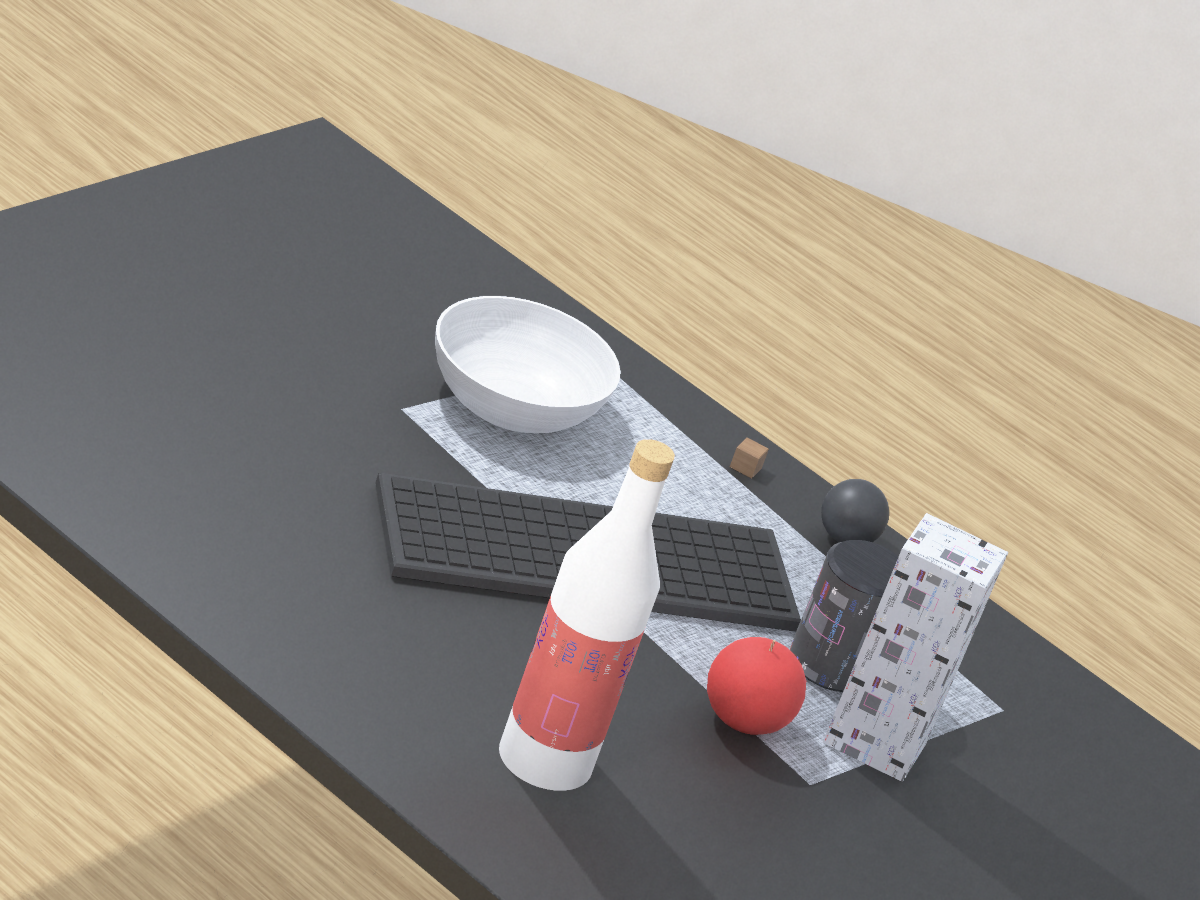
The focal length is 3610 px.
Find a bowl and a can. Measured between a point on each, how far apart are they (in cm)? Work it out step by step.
Bowl: pixel (524, 363), depth ≈ 326.9 cm
Can: pixel (841, 611), depth ≈ 296.7 cm
Gap across the image ≈ 34.0 cm
Depth gap = 326.9 − 296.7 = 30.2 cm
Straight-line distance = √(gap across the image² + depth gap²) = √(34.0² + 30.2²) = 45.5 cm
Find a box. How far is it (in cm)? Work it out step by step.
Location: (914, 646)
Opposite edges: (864, 762), (963, 531)
Span in the image = √((963 − 864)² + (762 − 531)²) = 251 px
Real span ≈ 21.2 cm
Distance = focal length × real span ÷ span in the image = 3610 × 21.2 ÷ 251 = 304.9 cm
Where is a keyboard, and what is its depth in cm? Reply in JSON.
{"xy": [545, 529], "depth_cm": 305.5}
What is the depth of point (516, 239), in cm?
525.8
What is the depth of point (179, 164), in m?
3.41
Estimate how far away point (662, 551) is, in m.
3.08
